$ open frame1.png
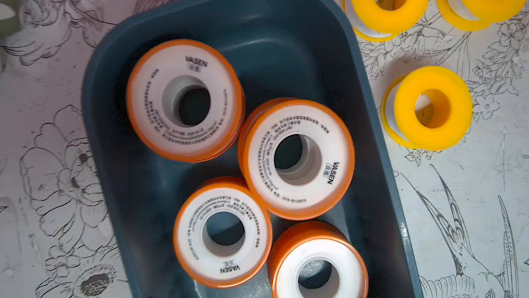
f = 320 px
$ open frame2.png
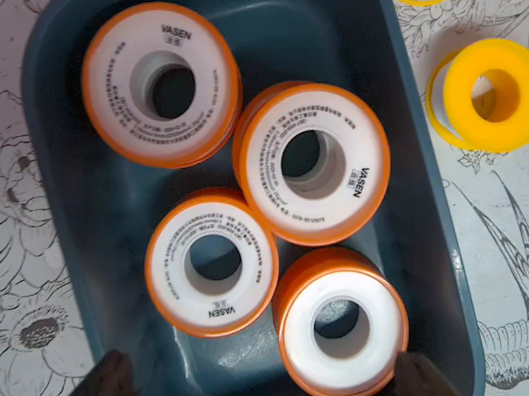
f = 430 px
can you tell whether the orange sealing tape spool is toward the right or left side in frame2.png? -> left
